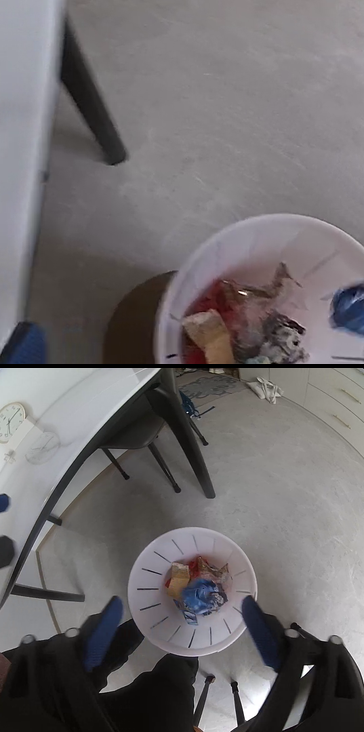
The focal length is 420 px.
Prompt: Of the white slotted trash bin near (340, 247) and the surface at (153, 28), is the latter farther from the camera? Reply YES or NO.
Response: YES

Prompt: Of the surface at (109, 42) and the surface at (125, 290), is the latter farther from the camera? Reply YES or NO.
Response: NO

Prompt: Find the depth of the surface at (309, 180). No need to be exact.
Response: About 1.00 meters

